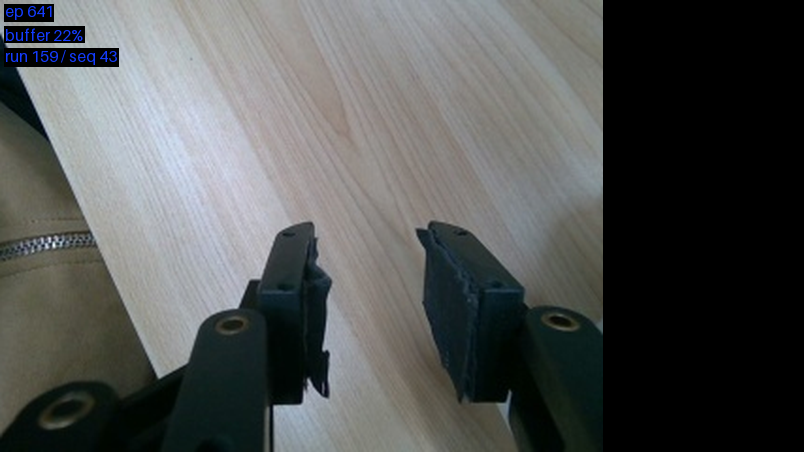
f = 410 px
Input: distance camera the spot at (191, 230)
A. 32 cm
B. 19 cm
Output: B. 19 cm
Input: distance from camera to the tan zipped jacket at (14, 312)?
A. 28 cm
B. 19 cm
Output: B. 19 cm
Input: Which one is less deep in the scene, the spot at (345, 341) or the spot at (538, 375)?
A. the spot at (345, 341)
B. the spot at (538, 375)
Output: B. the spot at (538, 375)
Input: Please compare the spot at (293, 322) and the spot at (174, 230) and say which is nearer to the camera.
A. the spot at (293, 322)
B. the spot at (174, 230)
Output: A. the spot at (293, 322)
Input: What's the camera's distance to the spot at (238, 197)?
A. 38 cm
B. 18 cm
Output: B. 18 cm
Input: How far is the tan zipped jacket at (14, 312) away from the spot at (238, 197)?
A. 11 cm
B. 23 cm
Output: A. 11 cm
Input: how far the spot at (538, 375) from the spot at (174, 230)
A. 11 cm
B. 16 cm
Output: B. 16 cm
